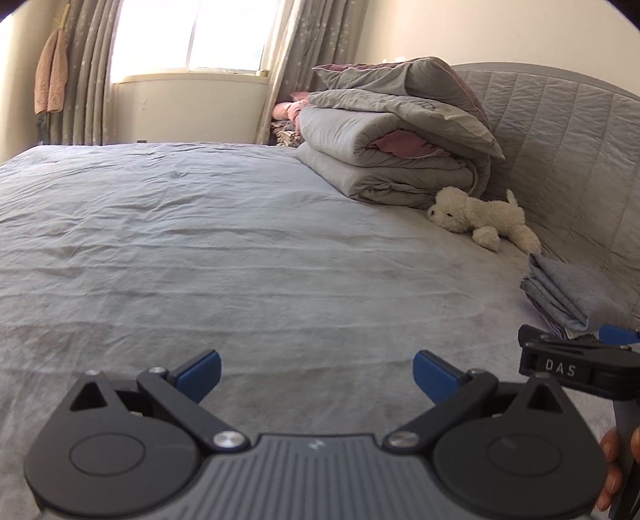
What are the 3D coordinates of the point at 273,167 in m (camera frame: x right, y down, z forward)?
(-0.142, -0.382, 0.950)

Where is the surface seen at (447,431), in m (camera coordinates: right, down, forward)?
(0.033, 0.038, 0.064)

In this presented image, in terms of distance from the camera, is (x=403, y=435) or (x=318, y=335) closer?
(x=403, y=435)

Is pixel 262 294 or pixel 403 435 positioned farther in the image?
pixel 262 294

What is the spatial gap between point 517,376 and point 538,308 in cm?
21.3

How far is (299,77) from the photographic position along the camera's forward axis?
2.003 meters

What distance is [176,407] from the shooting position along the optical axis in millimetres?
71

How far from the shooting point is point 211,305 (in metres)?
0.302

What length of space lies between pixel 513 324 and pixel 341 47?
2566mm

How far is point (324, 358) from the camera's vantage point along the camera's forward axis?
0.268 meters

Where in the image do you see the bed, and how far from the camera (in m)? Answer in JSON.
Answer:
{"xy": [200, 248], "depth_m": 0.403}

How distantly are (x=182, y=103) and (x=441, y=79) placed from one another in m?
2.103

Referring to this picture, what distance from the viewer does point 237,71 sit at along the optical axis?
2.000 meters

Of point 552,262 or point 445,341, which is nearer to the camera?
point 445,341

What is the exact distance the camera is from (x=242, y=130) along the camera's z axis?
219.5cm

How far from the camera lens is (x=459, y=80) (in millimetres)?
678

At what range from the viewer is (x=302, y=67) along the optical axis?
1.954m

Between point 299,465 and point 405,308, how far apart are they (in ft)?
1.107
